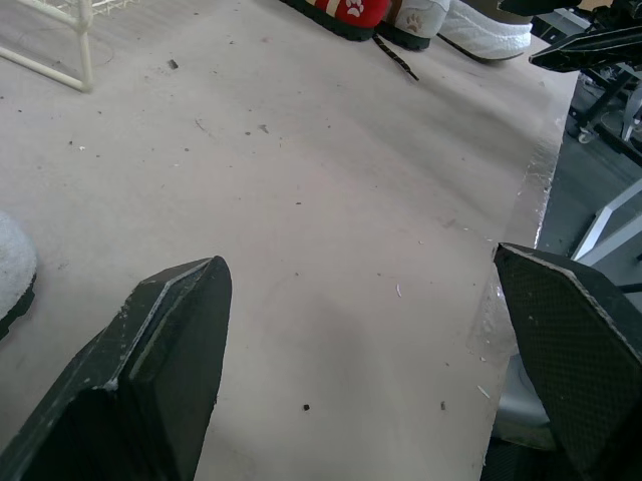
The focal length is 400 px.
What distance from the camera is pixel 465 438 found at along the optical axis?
13.3 centimetres

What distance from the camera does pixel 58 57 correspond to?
0.192 meters

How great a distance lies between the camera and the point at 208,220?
15.7cm

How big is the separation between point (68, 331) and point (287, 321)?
6.6cm

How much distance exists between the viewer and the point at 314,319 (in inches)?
5.66

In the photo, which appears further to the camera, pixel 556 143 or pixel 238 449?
pixel 556 143

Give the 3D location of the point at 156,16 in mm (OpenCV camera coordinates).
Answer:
(-108, -146, 257)

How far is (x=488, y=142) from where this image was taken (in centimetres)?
29.5

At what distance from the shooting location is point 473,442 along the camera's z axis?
13.3 centimetres

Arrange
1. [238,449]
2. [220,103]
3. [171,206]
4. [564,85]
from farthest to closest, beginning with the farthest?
[564,85] > [220,103] > [171,206] > [238,449]

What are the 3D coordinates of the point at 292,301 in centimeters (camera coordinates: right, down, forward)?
(-1.1, 2.2, 14.6)

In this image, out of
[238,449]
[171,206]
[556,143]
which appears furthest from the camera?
[556,143]

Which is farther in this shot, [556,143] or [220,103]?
[556,143]

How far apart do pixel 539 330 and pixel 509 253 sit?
19mm

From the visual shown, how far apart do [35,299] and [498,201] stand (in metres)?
0.234

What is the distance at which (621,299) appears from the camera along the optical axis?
6.8 centimetres

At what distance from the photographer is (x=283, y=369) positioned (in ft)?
0.417

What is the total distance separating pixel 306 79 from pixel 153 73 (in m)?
0.098

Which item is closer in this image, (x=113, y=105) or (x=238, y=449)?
(x=238, y=449)

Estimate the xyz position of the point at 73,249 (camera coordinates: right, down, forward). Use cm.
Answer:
(-8.2, 0.3, 13.0)

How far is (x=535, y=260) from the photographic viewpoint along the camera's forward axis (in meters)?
0.083

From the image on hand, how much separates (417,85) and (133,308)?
12.39 inches

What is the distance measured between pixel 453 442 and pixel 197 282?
0.104 m
